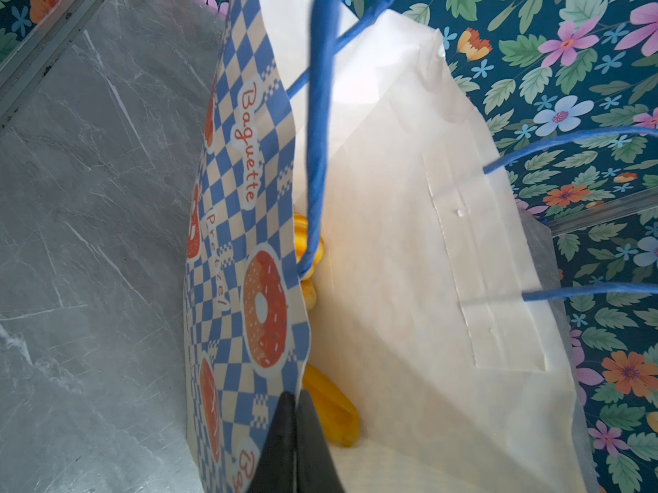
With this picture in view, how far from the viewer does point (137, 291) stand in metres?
0.285

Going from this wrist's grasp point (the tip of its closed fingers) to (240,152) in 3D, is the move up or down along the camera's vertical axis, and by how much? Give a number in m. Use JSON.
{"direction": "up", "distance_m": 0.088}

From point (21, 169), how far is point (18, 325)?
15.8cm

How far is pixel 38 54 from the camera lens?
0.302 m

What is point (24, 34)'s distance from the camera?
30.9cm

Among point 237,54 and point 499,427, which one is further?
point 499,427

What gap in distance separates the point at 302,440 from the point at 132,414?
28.8 centimetres

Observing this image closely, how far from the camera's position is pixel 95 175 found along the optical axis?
0.967 feet

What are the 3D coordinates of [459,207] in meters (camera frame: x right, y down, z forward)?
(0.086, -0.025, 0.195)

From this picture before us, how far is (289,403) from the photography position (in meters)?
0.078

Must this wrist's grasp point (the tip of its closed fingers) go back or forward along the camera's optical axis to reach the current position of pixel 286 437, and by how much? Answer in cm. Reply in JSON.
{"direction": "back", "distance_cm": 2.5}

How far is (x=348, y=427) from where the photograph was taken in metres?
0.257

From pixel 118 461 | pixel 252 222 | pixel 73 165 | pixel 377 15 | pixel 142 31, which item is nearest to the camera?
pixel 252 222

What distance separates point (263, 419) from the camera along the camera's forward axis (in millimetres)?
91

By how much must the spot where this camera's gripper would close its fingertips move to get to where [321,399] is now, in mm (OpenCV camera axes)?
(3, 93, 184)

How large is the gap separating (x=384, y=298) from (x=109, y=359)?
0.280 meters

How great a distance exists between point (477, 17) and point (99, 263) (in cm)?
65.2

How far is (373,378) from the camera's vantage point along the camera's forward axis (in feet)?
0.851

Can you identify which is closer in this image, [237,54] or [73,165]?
[237,54]

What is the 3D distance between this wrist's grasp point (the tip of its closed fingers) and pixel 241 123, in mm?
103

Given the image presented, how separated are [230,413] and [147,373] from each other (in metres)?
0.226

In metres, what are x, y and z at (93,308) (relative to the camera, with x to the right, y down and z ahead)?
(-0.246, 0.061, 0.260)

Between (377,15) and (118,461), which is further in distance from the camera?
(118,461)

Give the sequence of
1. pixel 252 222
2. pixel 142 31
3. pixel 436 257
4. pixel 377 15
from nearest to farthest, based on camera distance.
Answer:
pixel 252 222 < pixel 377 15 < pixel 436 257 < pixel 142 31

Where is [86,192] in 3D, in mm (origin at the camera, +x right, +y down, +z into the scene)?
(-278, -58, 286)

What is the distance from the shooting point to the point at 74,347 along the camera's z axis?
0.801 ft

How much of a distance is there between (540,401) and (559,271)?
0.891 meters
